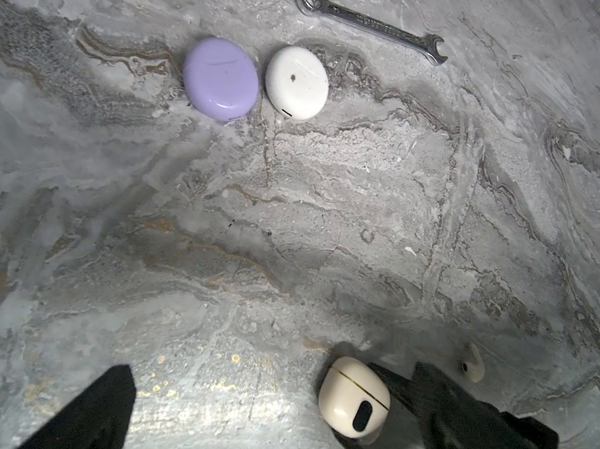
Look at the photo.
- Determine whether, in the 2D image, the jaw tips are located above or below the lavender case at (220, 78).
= below
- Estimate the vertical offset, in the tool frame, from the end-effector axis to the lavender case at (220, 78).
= 7.7 cm up
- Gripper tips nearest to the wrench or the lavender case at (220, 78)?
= lavender case
